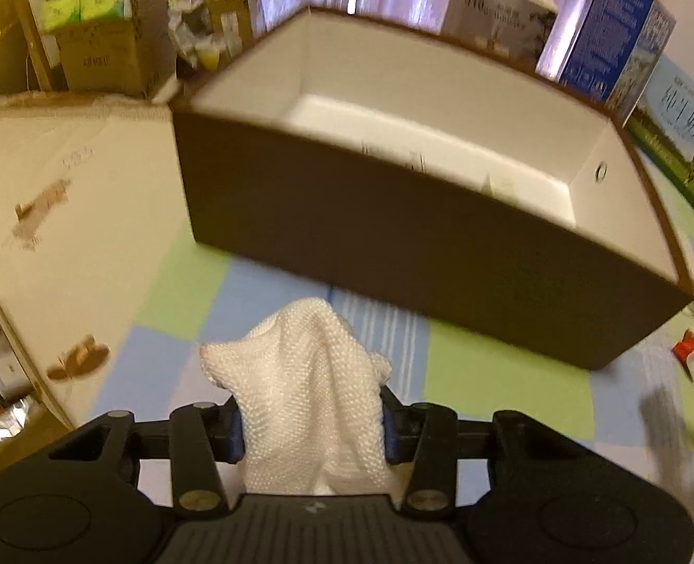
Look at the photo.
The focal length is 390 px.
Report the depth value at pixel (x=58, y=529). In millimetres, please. Around 39 millimetres.
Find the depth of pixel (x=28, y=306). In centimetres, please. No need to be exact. Around 48 centimetres.
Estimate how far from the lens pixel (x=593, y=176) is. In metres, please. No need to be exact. Around 0.35 metres.
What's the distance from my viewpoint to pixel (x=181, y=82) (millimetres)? Around 962 millimetres.
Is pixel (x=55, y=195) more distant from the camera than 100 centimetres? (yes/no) No.
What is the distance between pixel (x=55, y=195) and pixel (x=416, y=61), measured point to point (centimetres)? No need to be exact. Around 72 centimetres.
